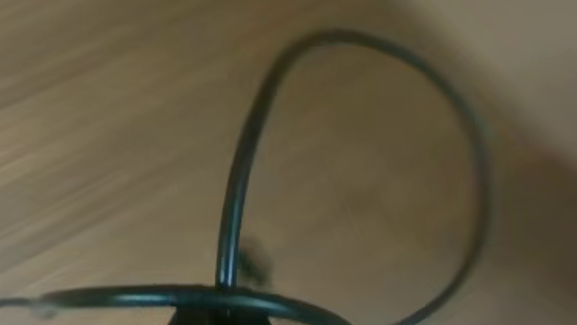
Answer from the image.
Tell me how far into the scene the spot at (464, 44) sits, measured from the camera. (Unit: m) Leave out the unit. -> 0.437
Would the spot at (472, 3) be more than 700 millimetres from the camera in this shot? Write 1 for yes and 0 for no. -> 0
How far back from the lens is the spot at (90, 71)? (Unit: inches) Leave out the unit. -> 14.9
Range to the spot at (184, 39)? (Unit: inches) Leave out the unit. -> 15.8
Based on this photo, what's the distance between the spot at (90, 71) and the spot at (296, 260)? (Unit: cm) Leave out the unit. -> 21.4
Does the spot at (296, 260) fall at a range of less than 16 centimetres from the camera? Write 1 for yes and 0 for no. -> 0
